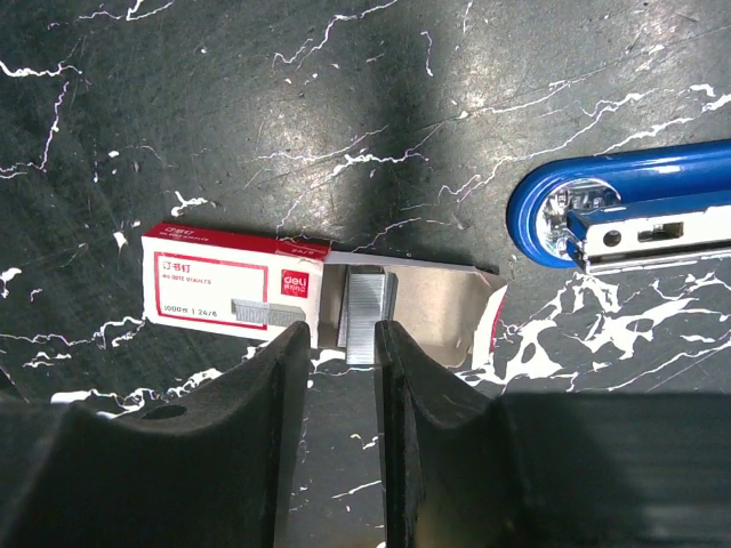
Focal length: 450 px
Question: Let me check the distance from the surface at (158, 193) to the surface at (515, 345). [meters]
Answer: 0.152

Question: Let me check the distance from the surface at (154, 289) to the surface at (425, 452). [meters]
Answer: 0.134

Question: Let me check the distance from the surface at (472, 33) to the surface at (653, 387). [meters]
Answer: 0.154

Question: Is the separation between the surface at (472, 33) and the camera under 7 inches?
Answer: Yes.

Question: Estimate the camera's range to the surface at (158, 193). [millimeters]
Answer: 170

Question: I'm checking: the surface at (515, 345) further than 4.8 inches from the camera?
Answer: Yes.

